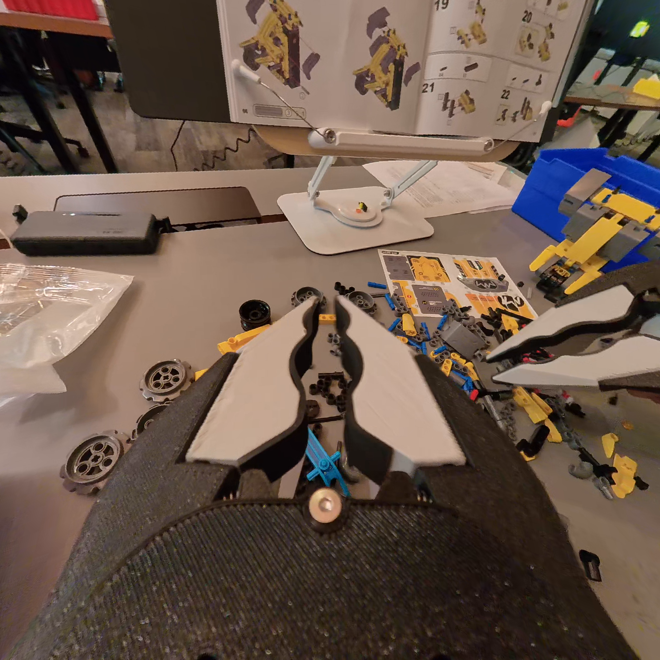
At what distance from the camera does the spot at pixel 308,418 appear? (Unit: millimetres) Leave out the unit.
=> 232
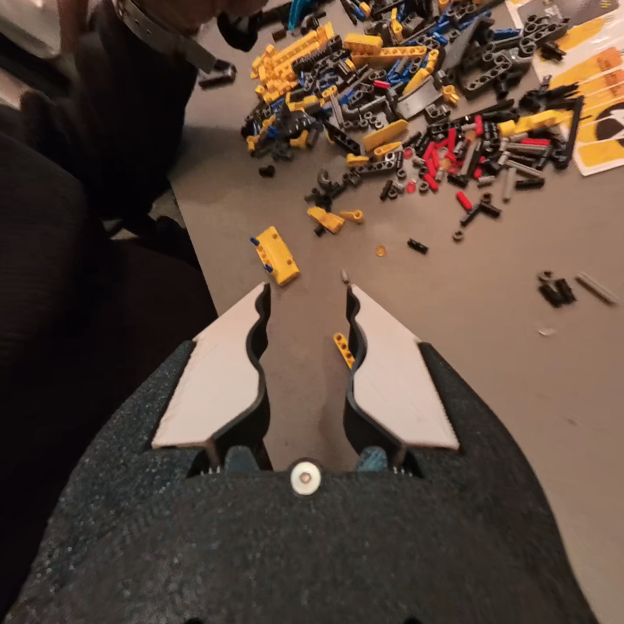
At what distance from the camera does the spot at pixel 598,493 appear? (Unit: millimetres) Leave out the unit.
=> 145
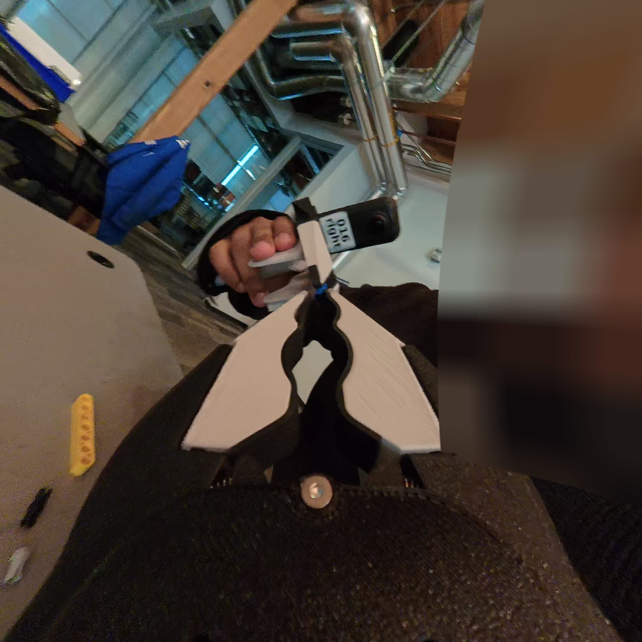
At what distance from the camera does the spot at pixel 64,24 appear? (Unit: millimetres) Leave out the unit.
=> 4085
